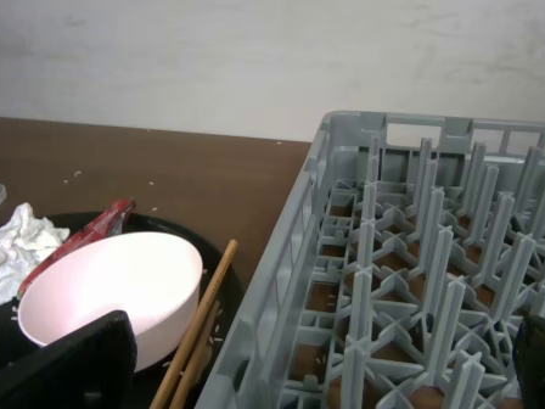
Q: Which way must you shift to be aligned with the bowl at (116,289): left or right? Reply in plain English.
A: To reach the bowl at (116,289), the hand has to go left.
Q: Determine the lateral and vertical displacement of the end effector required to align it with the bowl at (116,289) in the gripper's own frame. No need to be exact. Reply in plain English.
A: The alignment correction needed for the bowl at (116,289) in the gripper's own frame is 7 in left and 5 in down.
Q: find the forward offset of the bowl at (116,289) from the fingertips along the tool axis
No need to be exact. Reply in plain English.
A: The approach depth from the fingertips to the bowl at (116,289) is about 7 in.
